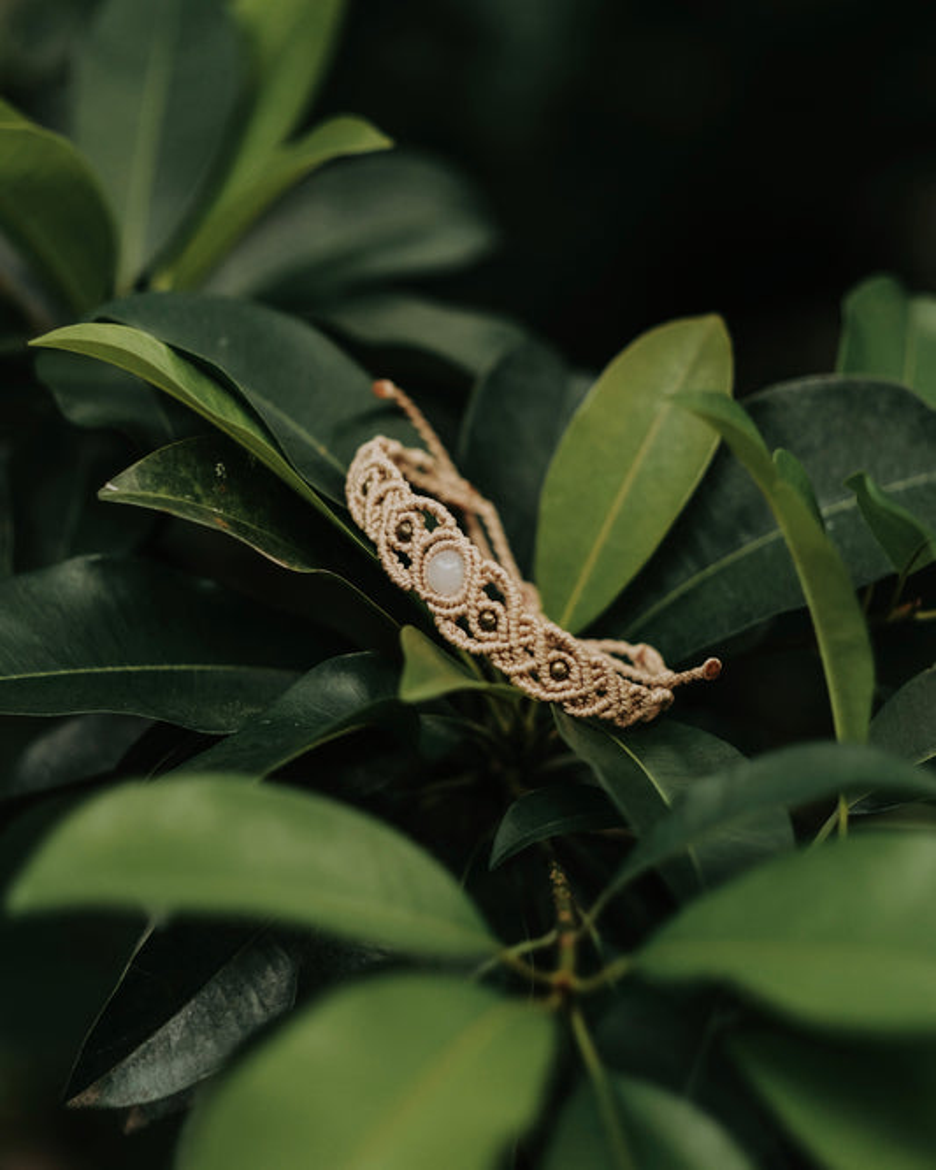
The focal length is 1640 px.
Pixel (640, 515) appears at a camera distance of 0.27 meters.
The macrame bracelet @ (490, 582) has a depth from the camera of 0.26 meters.
Between the macrame bracelet @ (490, 582) and pixel (640, 515), the distance is 0.03 meters.
Going straight from pixel (172, 865) to pixel (928, 921) covers 0.09 meters.
Pixel (172, 865) appears at a camera distance of 0.19 meters.
The distance between the camera and pixel (928, 921) comes out to 0.19 meters.
